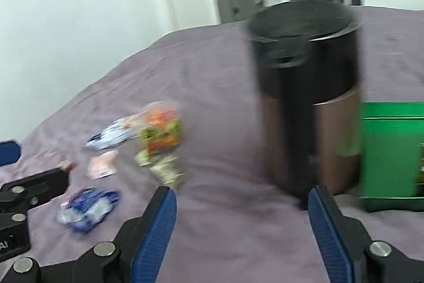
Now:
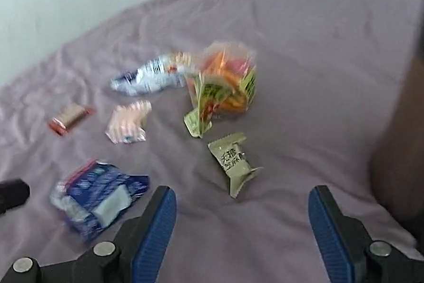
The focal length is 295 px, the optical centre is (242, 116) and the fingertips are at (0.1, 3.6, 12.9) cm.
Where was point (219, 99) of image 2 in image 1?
[155, 139]
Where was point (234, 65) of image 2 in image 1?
[165, 115]
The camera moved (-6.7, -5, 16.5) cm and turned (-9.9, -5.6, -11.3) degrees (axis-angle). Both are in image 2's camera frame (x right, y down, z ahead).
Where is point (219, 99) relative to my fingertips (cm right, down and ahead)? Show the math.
Same point in image 1: (155, 139)
Lens distortion: too large to triangulate
Depth by eye ≈ 31.4 cm
Right of the camera = (x - centre x) × depth / focal length = (219 - 242) × 31.4 / 295 = -2.4 cm
Down from the camera = (y - centre y) × depth / focal length = (99 - 116) × 31.4 / 295 = -1.8 cm
Offset = (right, down, depth) - fingertips = (-2.4, -1.8, 31.4) - (0.1, 3.6, 12.9) = (-2.5, -5.4, 18.5) cm
If I closed now, would that point be between the fingertips? no
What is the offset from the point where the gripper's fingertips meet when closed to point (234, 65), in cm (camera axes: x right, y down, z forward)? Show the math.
Same point in image 1: (165, 115)
Lens distortion: too large to triangulate
Depth by eye ≈ 33.9 cm
Right of the camera = (x - centre x) × depth / focal length = (234 - 242) × 33.9 / 295 = -0.9 cm
Down from the camera = (y - centre y) × depth / focal length = (65 - 116) × 33.9 / 295 = -5.9 cm
Offset = (right, down, depth) - fingertips = (-0.9, -5.9, 33.9) - (0.1, 3.6, 12.9) = (-1.0, -9.5, 21.0) cm
If I closed now, would that point be between the fingertips? no
